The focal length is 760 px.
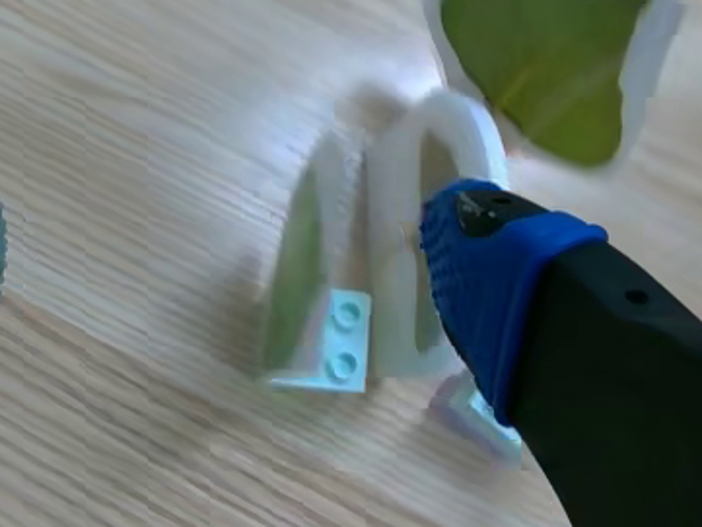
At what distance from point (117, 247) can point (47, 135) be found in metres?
0.05

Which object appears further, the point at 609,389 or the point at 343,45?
the point at 343,45

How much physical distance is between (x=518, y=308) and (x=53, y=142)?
0.729ft

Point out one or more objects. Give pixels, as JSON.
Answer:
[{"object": "green leaf cards", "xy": [545, 65]}]

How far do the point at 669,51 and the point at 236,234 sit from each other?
21.3 centimetres

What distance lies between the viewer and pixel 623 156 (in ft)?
1.08

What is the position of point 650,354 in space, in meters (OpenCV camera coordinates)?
(0.032, 0.010, 0.086)

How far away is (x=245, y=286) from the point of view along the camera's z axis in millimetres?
284

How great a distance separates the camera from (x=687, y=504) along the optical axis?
0.08 meters

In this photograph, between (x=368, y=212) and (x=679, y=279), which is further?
(x=679, y=279)

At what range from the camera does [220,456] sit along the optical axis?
27.2 centimetres

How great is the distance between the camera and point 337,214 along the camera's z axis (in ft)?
0.97

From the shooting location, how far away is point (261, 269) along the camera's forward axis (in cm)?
28.7

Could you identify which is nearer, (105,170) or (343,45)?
(105,170)

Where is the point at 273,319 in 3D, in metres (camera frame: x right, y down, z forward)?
(-0.029, 0.021, 0.284)

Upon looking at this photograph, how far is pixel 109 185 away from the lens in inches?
10.98

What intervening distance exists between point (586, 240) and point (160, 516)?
206 mm

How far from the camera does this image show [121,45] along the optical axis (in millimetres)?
289
